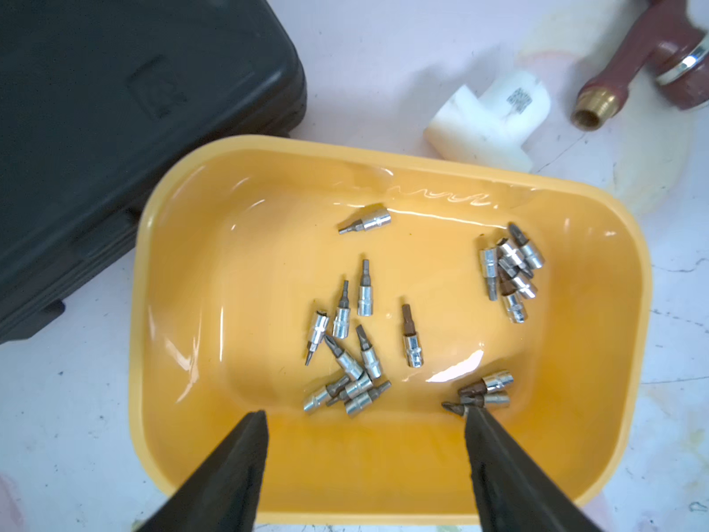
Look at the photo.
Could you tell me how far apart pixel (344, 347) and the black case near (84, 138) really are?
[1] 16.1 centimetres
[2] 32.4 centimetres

1

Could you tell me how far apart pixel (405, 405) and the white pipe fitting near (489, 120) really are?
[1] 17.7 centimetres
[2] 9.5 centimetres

1

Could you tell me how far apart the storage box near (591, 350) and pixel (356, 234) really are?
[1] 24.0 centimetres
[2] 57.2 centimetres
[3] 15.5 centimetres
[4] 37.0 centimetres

3

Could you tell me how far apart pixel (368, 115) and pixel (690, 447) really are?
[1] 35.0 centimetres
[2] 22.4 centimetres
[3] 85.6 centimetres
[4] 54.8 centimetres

1

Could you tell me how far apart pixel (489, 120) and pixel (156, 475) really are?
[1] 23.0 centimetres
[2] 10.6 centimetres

1

